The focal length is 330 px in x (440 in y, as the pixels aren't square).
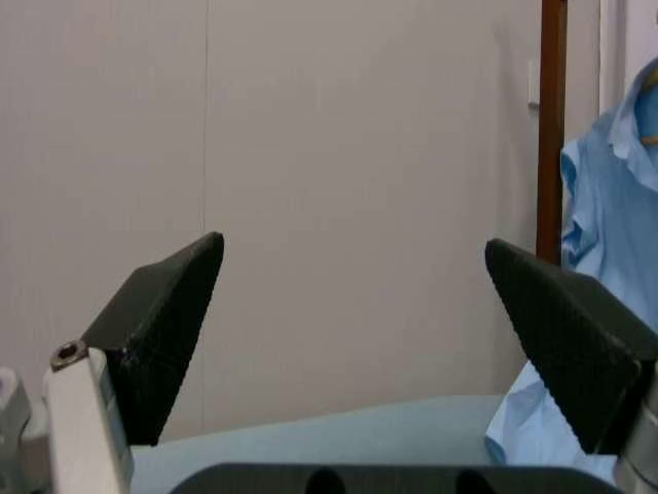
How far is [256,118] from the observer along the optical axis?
1.976 feet

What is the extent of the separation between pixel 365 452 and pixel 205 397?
0.291m

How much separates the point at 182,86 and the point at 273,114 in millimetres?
157

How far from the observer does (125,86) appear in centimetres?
52.0

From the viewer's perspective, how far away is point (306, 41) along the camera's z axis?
638mm

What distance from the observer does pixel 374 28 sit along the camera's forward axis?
692 millimetres

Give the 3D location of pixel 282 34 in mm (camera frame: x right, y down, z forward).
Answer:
(-82, -301, 620)

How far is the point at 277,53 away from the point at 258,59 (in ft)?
0.121

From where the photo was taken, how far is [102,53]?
0.508 m

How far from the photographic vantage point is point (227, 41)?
22.91 inches

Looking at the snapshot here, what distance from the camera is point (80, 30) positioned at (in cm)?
49.7

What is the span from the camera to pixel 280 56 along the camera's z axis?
24.32 inches

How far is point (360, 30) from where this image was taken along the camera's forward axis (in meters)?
0.680

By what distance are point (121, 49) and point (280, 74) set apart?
0.838 ft

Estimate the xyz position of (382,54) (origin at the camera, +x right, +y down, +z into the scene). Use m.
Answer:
(0.120, -0.308, 0.699)

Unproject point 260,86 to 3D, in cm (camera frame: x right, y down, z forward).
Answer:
(-11.9, -22.1, 60.5)

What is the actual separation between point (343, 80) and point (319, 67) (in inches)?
2.14
